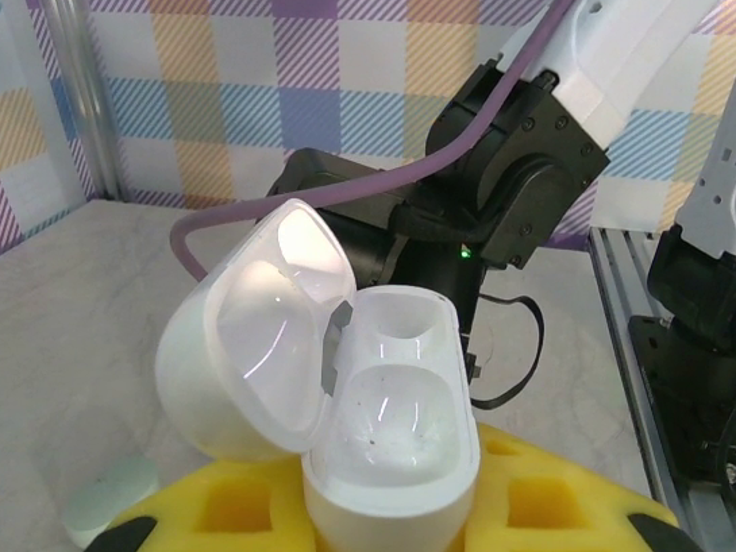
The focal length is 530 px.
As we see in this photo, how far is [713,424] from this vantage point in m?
0.40

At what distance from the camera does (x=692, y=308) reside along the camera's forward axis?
1.228 ft

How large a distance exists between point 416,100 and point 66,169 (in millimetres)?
521

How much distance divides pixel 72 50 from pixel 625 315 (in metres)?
0.79

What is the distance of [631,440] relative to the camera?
40.5 centimetres

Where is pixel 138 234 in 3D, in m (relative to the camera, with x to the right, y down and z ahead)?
(-0.301, -0.055, 0.704)

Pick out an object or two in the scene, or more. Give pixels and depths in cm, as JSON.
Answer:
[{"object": "charging case", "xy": [393, 435], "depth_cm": 6.6}]

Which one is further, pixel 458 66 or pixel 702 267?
pixel 458 66

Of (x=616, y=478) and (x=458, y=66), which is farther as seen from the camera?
(x=458, y=66)

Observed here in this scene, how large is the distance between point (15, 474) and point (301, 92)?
540 mm

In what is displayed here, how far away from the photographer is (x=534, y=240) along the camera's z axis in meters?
0.25

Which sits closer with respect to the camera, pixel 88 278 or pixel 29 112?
pixel 88 278

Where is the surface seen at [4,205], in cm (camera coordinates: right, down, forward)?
(-46.8, -9.1, 69.0)

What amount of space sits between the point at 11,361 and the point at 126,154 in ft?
1.46

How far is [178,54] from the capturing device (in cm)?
73.3

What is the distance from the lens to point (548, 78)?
232 millimetres

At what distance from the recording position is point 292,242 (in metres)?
0.09

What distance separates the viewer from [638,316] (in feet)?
1.72
